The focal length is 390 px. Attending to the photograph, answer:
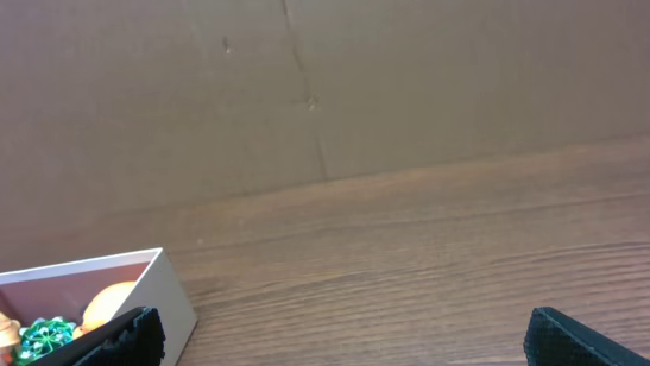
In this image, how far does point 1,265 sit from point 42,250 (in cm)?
5.8

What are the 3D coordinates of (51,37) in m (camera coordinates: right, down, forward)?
(-0.413, -0.220, 0.597)

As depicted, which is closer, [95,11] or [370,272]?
[370,272]

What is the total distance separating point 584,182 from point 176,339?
49.7cm

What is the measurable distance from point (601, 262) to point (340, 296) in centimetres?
24.6

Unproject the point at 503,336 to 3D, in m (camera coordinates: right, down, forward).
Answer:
(0.141, 0.122, 0.296)

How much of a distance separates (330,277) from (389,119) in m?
0.281

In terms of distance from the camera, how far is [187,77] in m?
0.599

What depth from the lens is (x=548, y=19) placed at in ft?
1.656

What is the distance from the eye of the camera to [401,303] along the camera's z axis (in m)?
0.356

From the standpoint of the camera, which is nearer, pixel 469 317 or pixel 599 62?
pixel 469 317

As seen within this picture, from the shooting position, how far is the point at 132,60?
59.8 centimetres

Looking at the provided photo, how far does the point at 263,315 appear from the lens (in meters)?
0.385

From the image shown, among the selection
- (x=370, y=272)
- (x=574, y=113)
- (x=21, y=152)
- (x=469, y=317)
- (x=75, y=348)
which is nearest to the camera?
(x=75, y=348)

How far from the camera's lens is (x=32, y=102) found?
64.9cm

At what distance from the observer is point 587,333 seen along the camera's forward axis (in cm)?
7.4

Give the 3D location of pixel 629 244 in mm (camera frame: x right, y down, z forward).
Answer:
(291, 58, 353)

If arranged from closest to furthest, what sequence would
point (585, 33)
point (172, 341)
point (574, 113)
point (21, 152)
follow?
point (172, 341), point (585, 33), point (574, 113), point (21, 152)

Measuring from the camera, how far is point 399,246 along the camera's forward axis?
1.430ft

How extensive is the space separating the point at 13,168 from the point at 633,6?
1.010 metres

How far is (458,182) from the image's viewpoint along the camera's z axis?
0.543m

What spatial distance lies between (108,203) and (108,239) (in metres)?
0.111

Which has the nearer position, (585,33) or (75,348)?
(75,348)
